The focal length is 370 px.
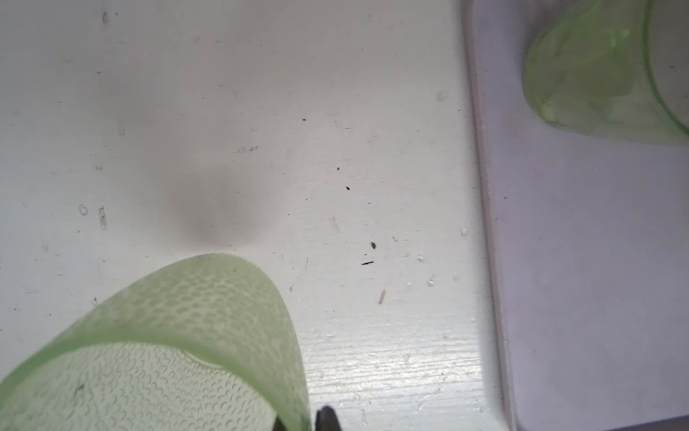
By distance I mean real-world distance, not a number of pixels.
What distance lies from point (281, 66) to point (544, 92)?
0.125 meters

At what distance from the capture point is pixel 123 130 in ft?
0.591

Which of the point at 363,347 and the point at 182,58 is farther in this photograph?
the point at 363,347

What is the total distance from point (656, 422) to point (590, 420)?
4.0cm

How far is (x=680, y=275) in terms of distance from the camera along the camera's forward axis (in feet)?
0.752

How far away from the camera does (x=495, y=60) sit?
7.77 inches

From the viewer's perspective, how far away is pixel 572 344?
227 mm

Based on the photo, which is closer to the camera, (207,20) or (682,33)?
(207,20)

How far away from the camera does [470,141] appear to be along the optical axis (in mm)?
204

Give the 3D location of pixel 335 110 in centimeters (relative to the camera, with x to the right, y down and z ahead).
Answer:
(-0.6, -5.1, 19.3)

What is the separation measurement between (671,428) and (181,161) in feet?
1.024

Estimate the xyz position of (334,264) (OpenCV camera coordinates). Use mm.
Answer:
(-6, 25, 205)

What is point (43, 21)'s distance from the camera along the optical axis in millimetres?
168

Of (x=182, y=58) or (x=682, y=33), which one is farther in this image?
(x=682, y=33)

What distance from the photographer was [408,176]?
20.3 cm

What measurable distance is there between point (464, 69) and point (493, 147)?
40mm

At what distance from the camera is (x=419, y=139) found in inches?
7.90
